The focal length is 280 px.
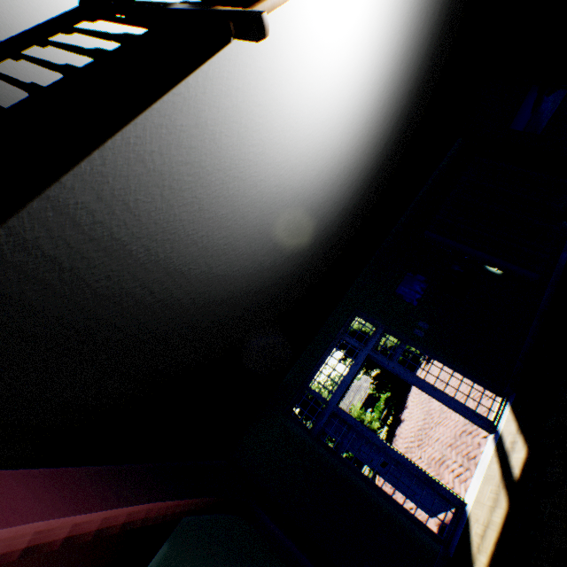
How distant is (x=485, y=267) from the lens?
585 cm

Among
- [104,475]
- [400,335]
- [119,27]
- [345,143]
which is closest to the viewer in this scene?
[104,475]

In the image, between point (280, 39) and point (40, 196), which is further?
point (280, 39)

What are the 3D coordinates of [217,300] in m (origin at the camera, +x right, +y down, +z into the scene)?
(-0.56, 0.15, 2.40)

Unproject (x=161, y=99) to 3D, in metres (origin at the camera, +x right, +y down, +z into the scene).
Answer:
(-0.56, -0.84, 1.30)

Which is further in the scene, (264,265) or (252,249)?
(264,265)

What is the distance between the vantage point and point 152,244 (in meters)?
1.63

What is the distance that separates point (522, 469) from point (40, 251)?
16.5 ft

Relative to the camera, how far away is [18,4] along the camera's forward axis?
9.96 feet

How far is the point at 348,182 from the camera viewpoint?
3406 mm

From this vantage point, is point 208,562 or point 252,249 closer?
point 252,249

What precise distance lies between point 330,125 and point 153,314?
215 cm

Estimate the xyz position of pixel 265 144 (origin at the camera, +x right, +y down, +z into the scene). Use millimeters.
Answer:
(-126, -965, 1974)

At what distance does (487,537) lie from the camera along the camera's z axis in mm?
3287

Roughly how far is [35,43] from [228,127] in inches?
53.9

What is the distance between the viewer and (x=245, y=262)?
8.10 feet

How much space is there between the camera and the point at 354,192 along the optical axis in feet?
12.2

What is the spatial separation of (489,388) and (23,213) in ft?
20.4

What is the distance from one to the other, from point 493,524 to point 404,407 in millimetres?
11233

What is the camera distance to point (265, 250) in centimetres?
263

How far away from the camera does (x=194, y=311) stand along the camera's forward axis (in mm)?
2221

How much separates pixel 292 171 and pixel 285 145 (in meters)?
0.26

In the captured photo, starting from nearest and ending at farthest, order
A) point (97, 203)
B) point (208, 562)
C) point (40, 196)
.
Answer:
point (40, 196)
point (97, 203)
point (208, 562)
